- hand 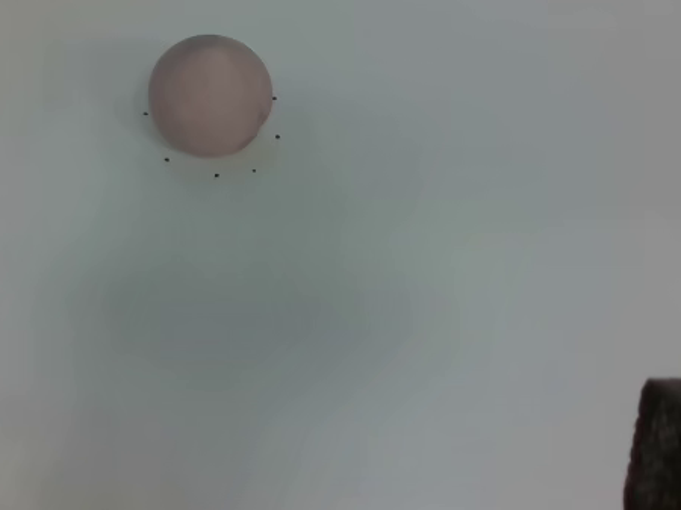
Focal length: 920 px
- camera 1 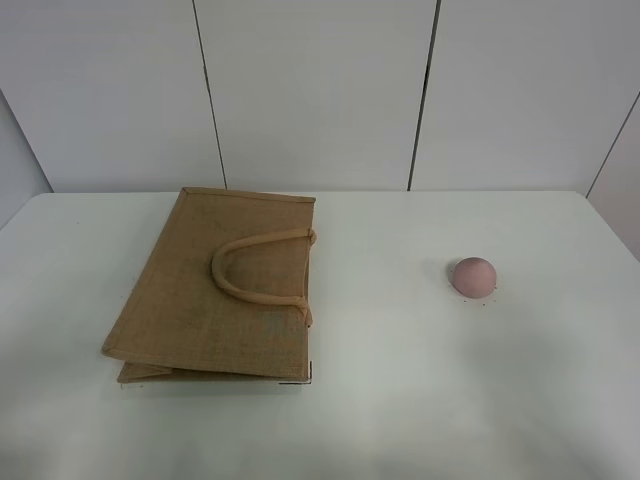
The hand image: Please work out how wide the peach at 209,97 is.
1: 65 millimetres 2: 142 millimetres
1
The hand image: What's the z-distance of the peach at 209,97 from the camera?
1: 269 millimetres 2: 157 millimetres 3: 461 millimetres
3
